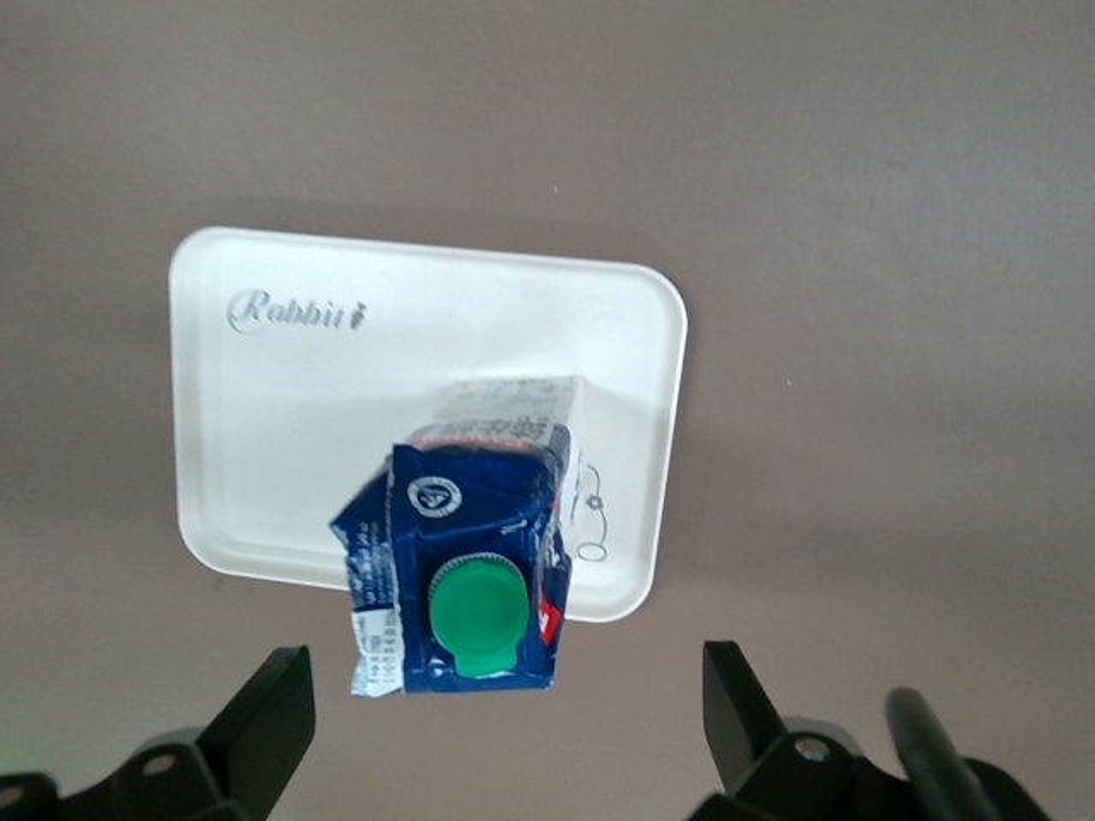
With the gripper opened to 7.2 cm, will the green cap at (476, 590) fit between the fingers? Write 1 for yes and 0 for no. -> 1
